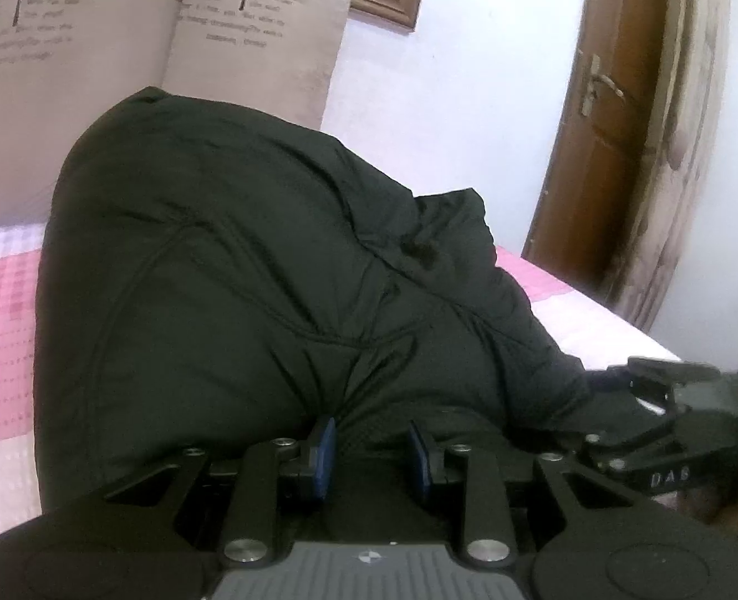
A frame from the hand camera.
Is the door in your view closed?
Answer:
Yes, the door looks closed.
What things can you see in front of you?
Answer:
I can see a dark padded fabric item, a bed with a pink and white cover, a brown door, a curtain, a printed panel with text, and black grippers.
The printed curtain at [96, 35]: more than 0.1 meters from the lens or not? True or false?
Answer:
true
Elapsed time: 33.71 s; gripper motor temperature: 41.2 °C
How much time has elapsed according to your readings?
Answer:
The elapsed time is 33.71 s.
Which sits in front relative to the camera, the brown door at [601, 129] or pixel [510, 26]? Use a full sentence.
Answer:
Of the brown door at [601, 129] and pixel [510, 26], the lower depth value goes to pixel [510, 26].
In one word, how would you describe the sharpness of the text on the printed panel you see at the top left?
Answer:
Blurry
